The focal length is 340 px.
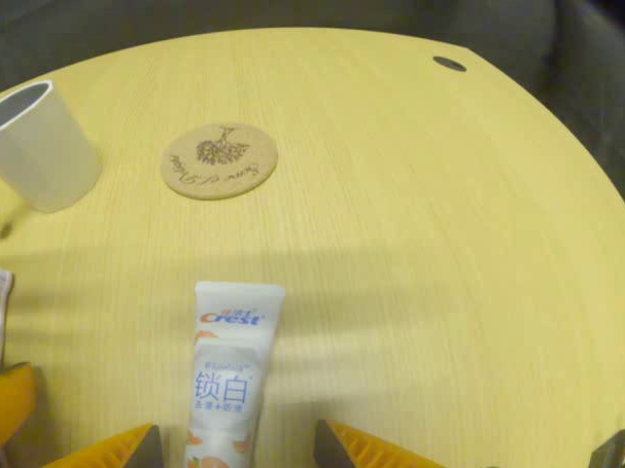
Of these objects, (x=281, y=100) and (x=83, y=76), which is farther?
(x=83, y=76)

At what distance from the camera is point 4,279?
0.170 meters

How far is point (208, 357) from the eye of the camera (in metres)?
0.150

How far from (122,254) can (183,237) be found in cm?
4.7

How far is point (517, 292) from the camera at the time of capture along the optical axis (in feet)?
0.700

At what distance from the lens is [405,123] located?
30.8 cm

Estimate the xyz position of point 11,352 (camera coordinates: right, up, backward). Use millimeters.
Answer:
(-208, -89, -145)

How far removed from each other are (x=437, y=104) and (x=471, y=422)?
0.351 m

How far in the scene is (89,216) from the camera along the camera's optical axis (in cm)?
21.6

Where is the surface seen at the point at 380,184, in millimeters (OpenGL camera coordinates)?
(54, 44, -255)

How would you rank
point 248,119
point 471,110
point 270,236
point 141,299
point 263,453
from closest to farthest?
point 263,453
point 141,299
point 270,236
point 248,119
point 471,110

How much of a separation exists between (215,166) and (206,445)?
0.216 meters

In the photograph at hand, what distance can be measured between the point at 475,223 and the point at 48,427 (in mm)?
349

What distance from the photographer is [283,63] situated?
36.9cm

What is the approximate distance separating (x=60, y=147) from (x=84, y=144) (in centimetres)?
3.3

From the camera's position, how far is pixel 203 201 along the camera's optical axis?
230 millimetres

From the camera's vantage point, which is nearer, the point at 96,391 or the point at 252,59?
the point at 96,391

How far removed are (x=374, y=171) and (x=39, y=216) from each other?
28.7cm

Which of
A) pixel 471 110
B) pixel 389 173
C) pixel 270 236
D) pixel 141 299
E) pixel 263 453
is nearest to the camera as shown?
pixel 263 453

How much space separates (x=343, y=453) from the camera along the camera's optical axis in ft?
0.343

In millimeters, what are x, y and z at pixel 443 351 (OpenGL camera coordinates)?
(85, -77, -183)

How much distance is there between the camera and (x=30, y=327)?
0.158m

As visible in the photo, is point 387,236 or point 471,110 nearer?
point 387,236
